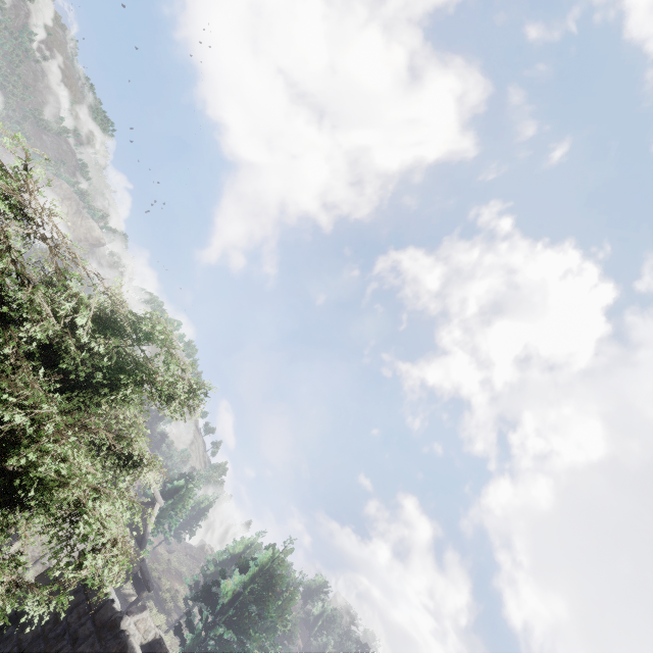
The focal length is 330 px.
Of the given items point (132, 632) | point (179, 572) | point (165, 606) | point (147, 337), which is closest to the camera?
point (147, 337)

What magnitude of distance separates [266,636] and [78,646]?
26.7 m

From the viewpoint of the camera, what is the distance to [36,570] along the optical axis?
17.5m

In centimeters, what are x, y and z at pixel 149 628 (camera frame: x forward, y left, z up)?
(1137, 616, -1050)

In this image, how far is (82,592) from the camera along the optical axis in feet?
25.2

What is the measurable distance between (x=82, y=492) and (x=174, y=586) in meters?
60.1

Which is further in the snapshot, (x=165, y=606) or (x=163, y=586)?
(x=163, y=586)

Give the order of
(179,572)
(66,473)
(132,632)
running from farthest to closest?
(179,572) > (132,632) > (66,473)

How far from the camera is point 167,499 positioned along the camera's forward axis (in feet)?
107

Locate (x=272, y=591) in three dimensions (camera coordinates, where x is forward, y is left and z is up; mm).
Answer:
(21453, 3520, -17397)

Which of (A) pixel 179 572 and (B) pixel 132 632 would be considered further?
(A) pixel 179 572

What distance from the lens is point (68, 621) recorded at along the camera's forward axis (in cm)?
710

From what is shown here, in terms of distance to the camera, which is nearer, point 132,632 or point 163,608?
point 132,632

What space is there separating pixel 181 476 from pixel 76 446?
143ft

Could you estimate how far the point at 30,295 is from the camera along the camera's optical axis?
158 inches

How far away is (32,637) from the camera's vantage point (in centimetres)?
701

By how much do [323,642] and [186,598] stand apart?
58.3 metres

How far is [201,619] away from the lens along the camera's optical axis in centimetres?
2003

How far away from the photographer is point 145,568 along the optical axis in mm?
21438

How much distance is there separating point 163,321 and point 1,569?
3.47 metres

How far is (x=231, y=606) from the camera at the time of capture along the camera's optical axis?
19562 millimetres

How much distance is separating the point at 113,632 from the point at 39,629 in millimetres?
2074

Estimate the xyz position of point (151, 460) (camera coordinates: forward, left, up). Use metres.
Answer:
(7.48, 4.01, -3.07)
